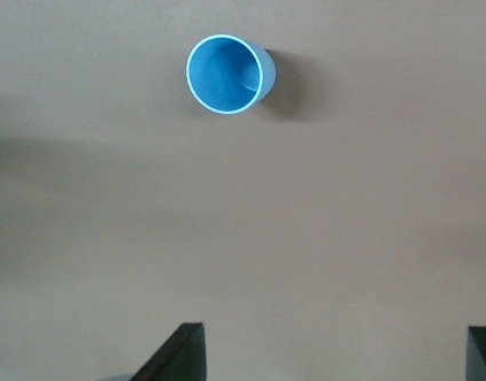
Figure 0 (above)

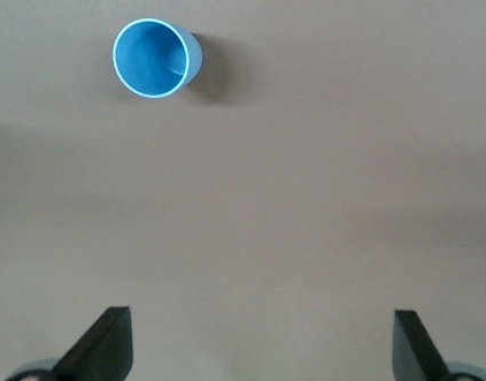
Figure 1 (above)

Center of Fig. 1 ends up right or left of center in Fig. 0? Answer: right
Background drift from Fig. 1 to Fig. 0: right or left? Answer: right
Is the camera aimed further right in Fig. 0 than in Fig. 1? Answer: no
